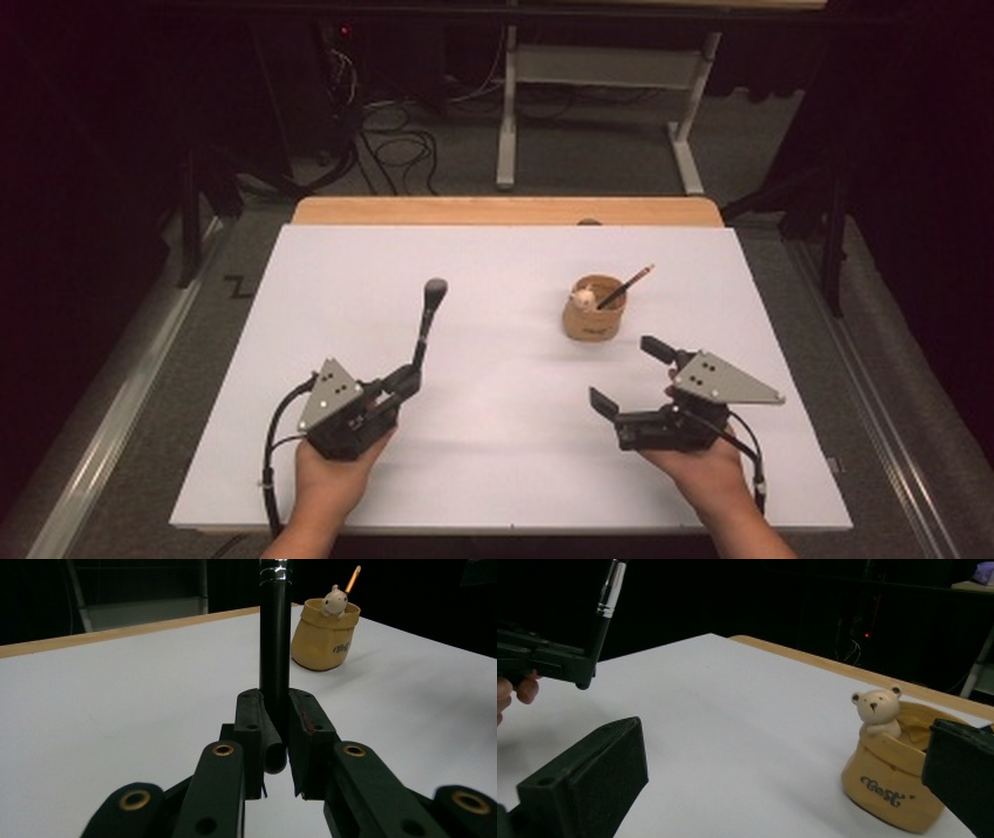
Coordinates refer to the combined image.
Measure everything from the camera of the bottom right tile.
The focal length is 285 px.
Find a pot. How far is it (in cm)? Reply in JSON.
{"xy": [894, 775], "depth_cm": 20.0}
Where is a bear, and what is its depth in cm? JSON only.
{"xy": [877, 711], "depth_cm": 19.3}
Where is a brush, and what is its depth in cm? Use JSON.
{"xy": [606, 609], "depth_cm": 23.0}
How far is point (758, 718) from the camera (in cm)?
36.3
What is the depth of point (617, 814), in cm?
7.4
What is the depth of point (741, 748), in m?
0.310
